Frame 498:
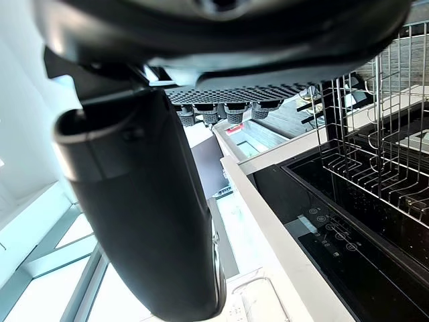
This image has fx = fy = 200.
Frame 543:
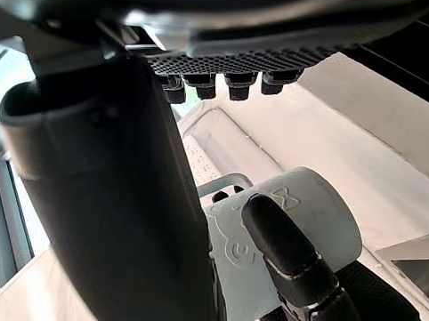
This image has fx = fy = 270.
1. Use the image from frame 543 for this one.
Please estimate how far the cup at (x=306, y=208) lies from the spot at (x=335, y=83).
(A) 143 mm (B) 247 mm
(A) 143 mm
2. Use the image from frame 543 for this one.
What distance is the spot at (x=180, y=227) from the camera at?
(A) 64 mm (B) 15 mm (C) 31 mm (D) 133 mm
(A) 64 mm
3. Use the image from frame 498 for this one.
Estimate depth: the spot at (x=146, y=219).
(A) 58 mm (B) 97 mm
(A) 58 mm
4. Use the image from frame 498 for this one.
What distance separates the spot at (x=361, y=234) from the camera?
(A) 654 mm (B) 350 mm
(B) 350 mm
